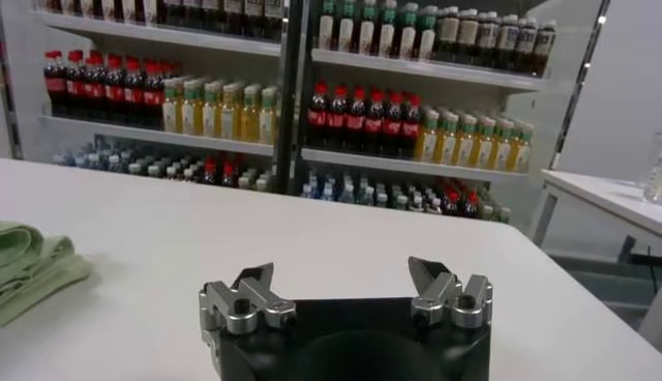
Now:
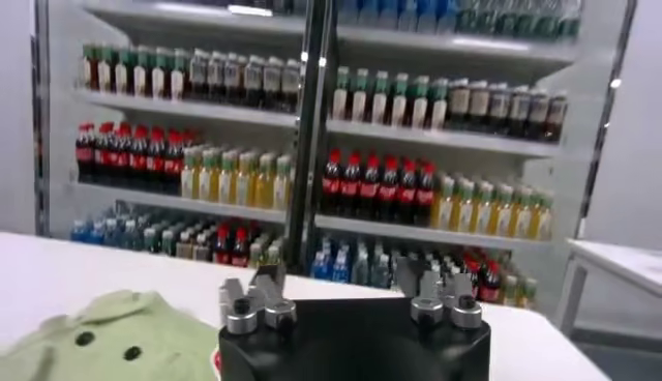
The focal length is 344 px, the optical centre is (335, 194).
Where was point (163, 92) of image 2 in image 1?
[136, 16]
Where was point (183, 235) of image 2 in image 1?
[169, 170]
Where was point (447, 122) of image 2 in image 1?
[435, 53]
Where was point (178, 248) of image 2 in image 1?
hidden
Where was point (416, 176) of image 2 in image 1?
[402, 109]
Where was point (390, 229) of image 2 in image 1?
[375, 161]
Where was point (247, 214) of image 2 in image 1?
[233, 148]
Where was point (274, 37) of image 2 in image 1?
out of view
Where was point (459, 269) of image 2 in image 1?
[440, 200]
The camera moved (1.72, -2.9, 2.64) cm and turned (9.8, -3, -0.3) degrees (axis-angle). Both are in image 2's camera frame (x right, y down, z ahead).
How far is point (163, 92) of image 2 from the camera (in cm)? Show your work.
Match in image 1: (136, 16)
Lens distortion: small
Without the rotation = (136, 16) rotated by (-9.8, 3, 0.3) degrees = (172, 88)
Disparity in x = 172 - 163 = 9 px, too small to triangulate
Estimated depth ≈ 131.0 cm
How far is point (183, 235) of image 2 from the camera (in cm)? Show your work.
Match in image 1: (169, 170)
Lens distortion: small
Without the rotation = (169, 170) rotated by (-9.8, 3, 0.3) degrees = (190, 228)
Disparity in x = 190 - 183 = 7 px, too small to triangulate
Estimated depth ≈ 134.1 cm
